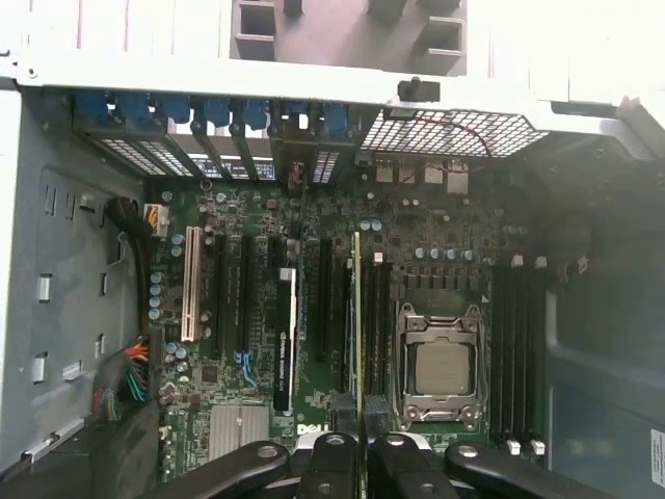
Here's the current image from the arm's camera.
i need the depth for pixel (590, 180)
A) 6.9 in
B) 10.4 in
B) 10.4 in

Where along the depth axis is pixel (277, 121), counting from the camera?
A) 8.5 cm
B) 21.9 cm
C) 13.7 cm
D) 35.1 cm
B) 21.9 cm

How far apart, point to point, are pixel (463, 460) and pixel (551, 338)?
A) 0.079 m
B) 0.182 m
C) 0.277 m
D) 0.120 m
C) 0.277 m

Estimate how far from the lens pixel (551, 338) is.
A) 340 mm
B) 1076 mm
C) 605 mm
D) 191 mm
A) 340 mm

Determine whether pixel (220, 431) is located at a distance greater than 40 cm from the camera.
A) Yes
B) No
B) No

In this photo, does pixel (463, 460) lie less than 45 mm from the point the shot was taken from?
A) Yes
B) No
B) No

